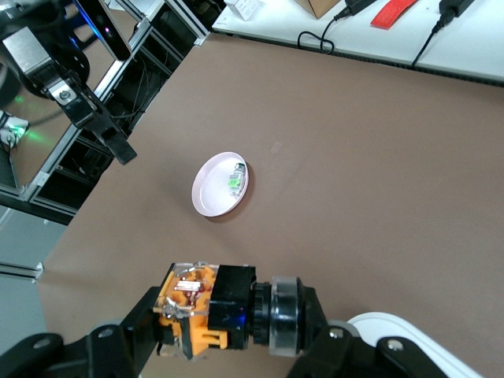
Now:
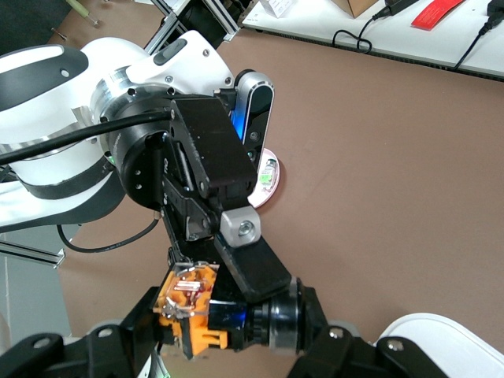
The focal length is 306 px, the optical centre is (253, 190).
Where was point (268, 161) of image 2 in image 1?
[237, 165]
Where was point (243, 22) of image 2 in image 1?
[213, 26]
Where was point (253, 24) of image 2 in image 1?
[223, 28]
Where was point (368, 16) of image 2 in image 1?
[330, 17]
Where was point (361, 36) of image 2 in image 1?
[324, 37]
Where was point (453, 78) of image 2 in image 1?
[412, 76]
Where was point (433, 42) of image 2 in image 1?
[391, 40]
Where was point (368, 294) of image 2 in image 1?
[334, 295]
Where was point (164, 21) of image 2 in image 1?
[137, 27]
